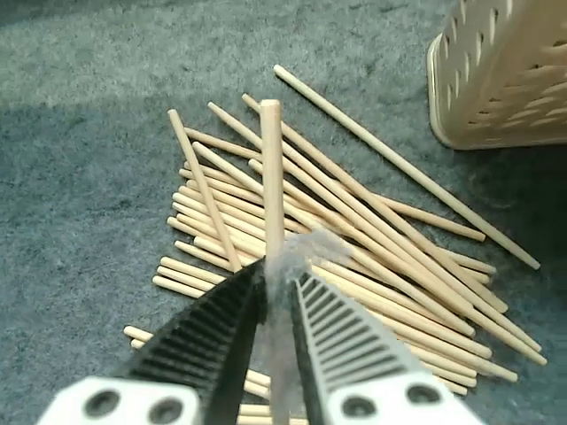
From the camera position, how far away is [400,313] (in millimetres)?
222

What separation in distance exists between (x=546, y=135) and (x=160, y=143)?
0.23 m

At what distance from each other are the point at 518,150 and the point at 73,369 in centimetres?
30.1

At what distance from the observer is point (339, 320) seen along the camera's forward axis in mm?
102

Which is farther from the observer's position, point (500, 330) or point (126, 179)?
point (126, 179)

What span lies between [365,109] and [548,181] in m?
0.11

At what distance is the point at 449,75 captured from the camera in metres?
0.20

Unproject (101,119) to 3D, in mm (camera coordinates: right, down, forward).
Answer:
(-124, -64, 275)

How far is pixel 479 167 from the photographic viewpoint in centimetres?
23.3

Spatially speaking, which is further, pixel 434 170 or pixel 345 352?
pixel 434 170

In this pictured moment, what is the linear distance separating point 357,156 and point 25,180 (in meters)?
0.23

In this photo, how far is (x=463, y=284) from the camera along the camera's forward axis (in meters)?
0.22

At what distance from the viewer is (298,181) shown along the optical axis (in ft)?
0.81

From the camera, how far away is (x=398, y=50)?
0.25 m

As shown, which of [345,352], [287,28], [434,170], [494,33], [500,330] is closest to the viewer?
[345,352]

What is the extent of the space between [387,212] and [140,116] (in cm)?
17.4

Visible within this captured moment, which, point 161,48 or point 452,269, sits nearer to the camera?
point 452,269

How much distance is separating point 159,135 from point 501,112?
200 mm

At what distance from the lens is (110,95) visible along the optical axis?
276 millimetres

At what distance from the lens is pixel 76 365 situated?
10.02 inches

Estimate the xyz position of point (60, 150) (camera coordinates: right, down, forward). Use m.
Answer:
(-0.153, -0.043, 0.277)

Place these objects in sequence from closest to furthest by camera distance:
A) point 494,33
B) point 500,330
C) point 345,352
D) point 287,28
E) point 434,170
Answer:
point 345,352 < point 494,33 < point 500,330 < point 434,170 < point 287,28

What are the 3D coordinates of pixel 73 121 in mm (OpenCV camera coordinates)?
(-145, -63, 278)
